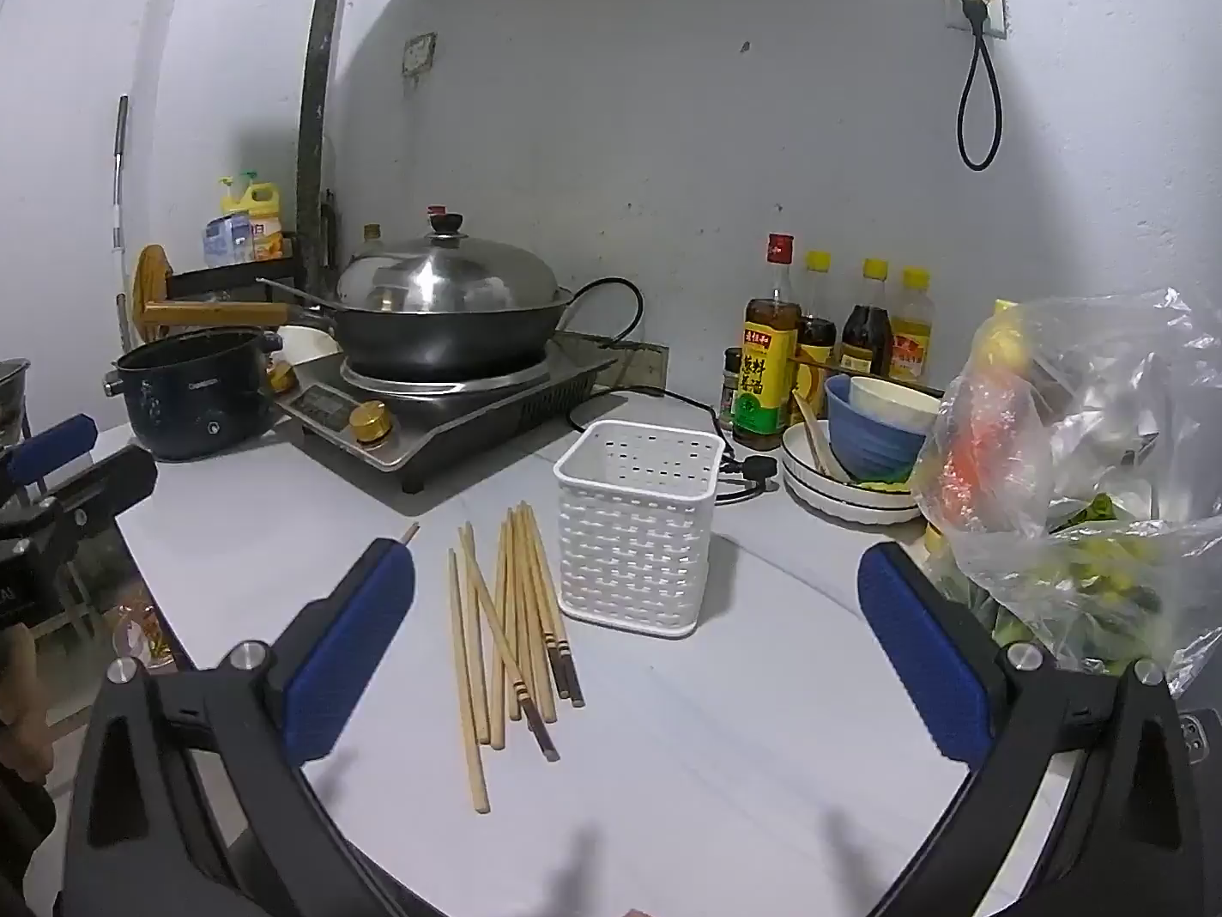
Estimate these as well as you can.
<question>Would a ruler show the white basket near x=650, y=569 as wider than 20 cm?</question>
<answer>No</answer>
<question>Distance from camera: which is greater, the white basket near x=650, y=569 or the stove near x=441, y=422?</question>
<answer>stove</answer>
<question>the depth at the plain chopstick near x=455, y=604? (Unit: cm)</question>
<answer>34.6</answer>
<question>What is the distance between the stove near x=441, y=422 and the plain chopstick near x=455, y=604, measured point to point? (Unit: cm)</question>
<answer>18.8</answer>
